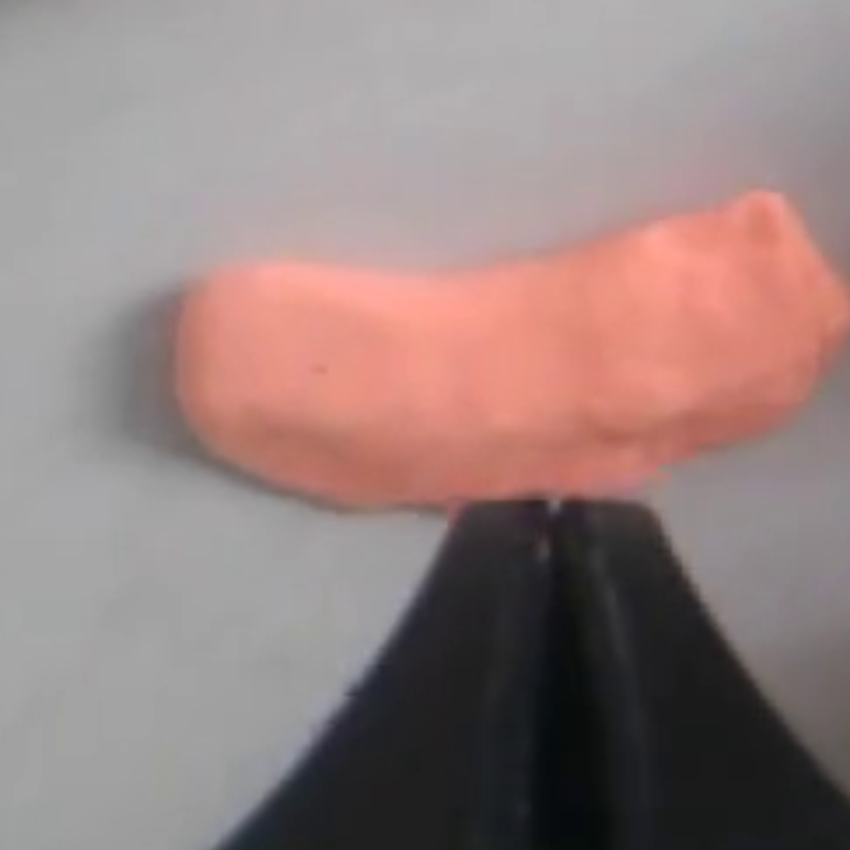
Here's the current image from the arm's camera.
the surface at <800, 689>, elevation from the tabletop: 0cm.
